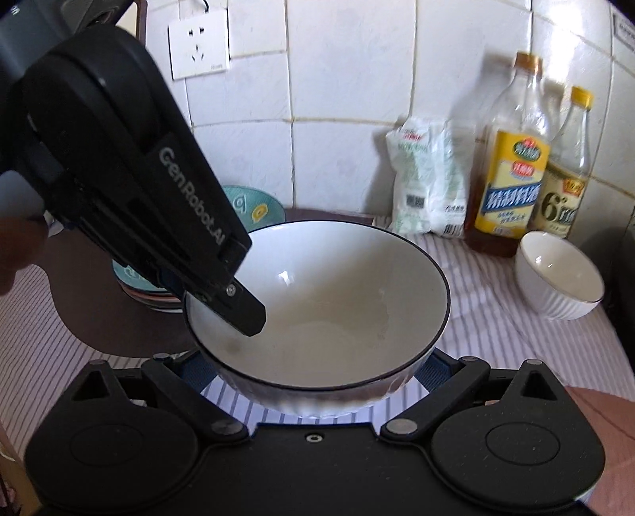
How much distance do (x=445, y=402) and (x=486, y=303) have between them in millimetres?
250

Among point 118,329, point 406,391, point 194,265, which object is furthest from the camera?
point 118,329

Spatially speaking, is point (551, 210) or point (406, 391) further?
point (551, 210)

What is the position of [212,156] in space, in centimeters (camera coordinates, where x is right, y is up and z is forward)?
(-14.9, 17.3, 39.0)

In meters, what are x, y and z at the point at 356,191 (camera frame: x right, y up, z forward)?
(0.059, 0.113, 0.390)

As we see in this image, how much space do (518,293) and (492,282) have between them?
1.41 inches

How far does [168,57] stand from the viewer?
29.0 cm

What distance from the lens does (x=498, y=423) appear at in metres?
0.050

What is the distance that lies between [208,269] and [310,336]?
73 mm

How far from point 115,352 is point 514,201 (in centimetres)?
44.9

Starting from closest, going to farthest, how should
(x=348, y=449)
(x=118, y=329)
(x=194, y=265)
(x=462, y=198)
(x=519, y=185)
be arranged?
(x=348, y=449) → (x=194, y=265) → (x=118, y=329) → (x=519, y=185) → (x=462, y=198)

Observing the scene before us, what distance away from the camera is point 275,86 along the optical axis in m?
0.313

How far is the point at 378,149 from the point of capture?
0.346m

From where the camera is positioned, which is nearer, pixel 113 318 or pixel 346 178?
pixel 113 318

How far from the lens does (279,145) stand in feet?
1.201

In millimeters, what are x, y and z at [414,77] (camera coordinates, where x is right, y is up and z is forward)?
(119, 233, 276)

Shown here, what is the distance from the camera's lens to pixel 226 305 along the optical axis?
0.363ft

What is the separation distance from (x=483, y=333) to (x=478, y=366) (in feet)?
0.622

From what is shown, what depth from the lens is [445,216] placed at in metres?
0.326

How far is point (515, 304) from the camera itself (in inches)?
10.41

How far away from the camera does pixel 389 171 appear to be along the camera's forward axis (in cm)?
36.2

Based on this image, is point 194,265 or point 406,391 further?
point 406,391

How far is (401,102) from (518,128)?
14.4cm
